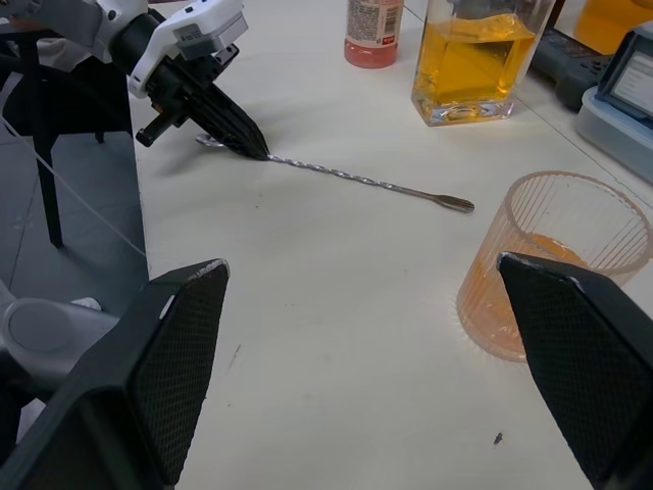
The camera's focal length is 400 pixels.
Input: Find the distance between pixel (247, 140) and the camera.
Output: 33.8 centimeters
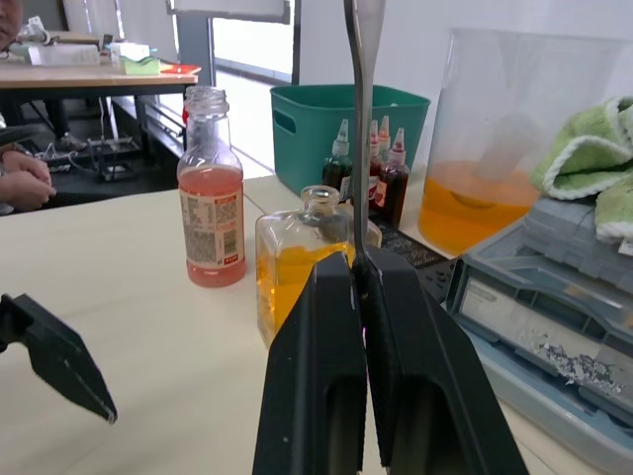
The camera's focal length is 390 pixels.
Input: Find the distance between pixel (563, 210) and the camera.
Output: 30.1 centimeters
